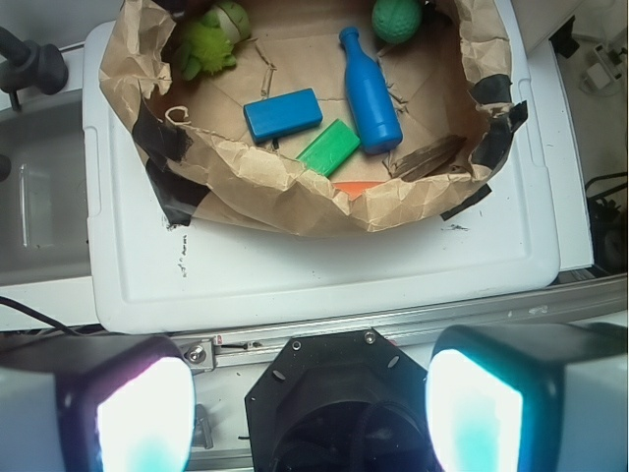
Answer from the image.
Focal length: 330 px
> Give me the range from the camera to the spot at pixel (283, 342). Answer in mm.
I'd say 266 mm.
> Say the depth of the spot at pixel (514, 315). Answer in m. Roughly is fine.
Approximately 0.27 m.
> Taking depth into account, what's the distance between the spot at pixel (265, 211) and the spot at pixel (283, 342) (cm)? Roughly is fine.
About 13 cm apart.
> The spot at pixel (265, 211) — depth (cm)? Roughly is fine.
Roughly 19 cm from the viewpoint.
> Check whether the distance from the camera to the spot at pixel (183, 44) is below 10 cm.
Nope
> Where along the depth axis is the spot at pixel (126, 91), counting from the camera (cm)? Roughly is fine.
The spot at pixel (126, 91) sits about 18 cm away.
